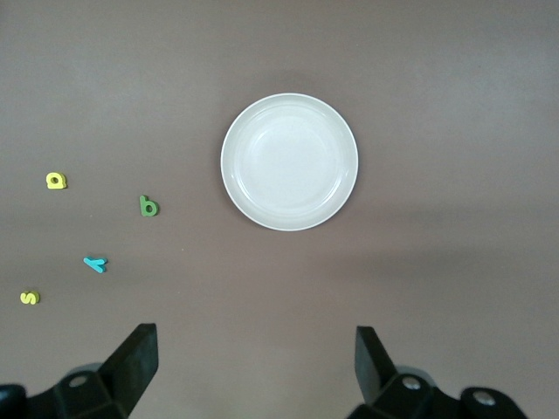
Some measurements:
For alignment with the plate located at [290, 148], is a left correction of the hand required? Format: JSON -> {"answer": false}
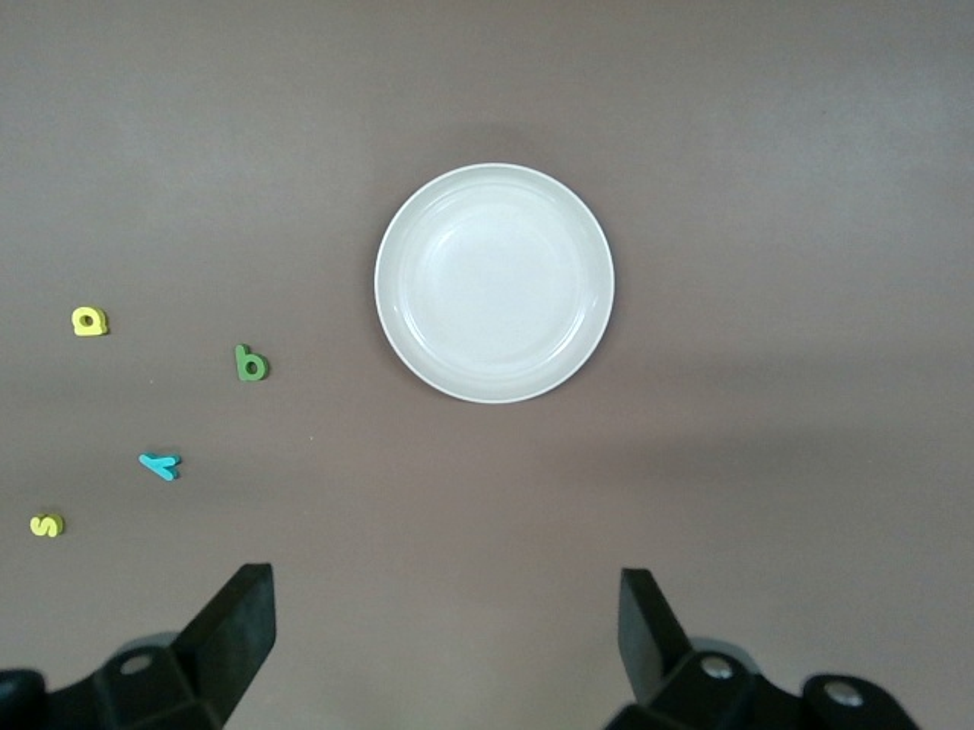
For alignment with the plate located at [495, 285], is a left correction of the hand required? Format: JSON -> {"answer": false}
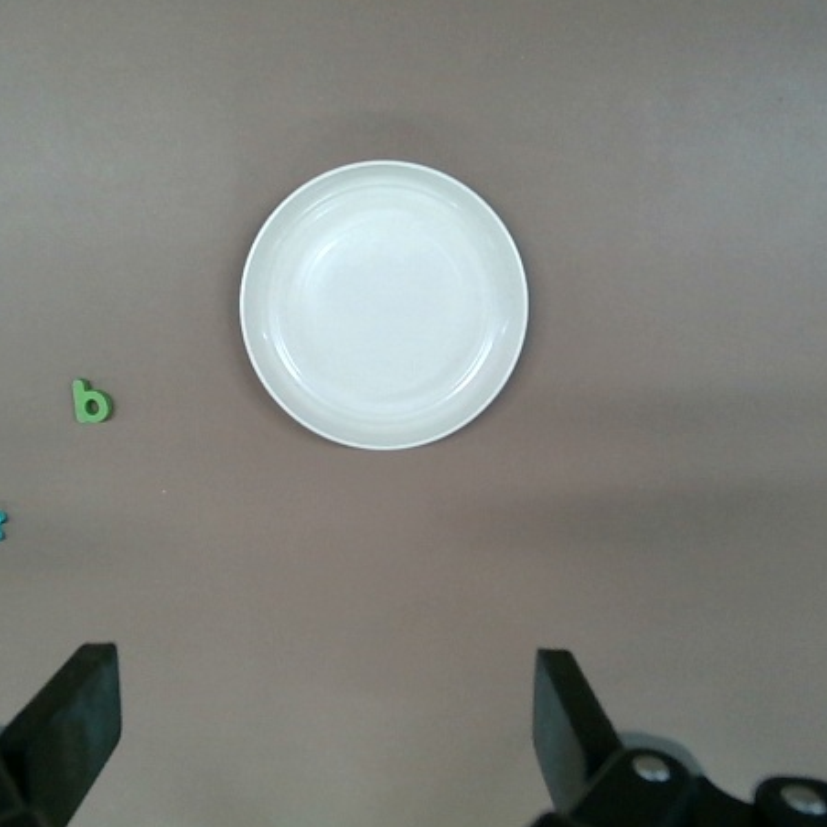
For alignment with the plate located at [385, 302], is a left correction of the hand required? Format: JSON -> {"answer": false}
